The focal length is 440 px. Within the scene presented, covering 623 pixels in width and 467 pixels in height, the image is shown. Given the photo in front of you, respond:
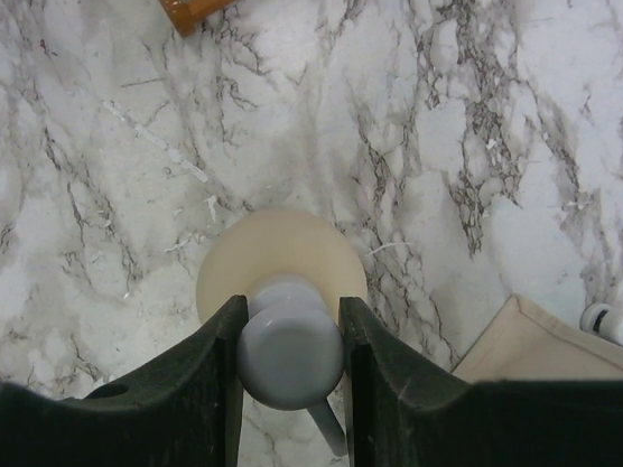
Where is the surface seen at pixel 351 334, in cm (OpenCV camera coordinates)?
(1.0, 2.5, 11.0)

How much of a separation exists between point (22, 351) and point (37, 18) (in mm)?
239

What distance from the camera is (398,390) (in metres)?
0.07

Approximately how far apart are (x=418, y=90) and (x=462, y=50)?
46 millimetres

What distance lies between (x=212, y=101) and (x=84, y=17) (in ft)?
0.34

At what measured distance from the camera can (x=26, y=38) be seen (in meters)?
0.31

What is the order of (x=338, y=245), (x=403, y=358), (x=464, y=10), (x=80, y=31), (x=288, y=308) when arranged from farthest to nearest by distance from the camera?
(x=464, y=10) > (x=80, y=31) > (x=338, y=245) > (x=288, y=308) > (x=403, y=358)

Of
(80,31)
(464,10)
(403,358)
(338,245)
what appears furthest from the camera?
(464,10)

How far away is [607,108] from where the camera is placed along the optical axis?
0.36 meters

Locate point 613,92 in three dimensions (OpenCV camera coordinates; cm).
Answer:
(24.8, -11.6, 35.9)

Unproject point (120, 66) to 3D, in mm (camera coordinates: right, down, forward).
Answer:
(-136, -119, 318)

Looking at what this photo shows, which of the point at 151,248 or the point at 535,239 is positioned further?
the point at 535,239

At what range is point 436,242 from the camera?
0.35 metres

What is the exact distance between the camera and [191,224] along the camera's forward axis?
331mm

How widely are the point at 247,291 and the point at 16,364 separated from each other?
253 mm

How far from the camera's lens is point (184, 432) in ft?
0.23

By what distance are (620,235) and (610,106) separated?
10.8cm

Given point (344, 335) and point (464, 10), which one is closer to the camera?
point (344, 335)

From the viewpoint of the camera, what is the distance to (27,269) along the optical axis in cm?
32.1

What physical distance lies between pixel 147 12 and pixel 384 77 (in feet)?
0.58

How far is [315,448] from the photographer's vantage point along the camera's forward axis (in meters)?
0.35

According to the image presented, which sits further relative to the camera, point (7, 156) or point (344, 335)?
point (7, 156)

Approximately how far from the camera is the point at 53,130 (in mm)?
316
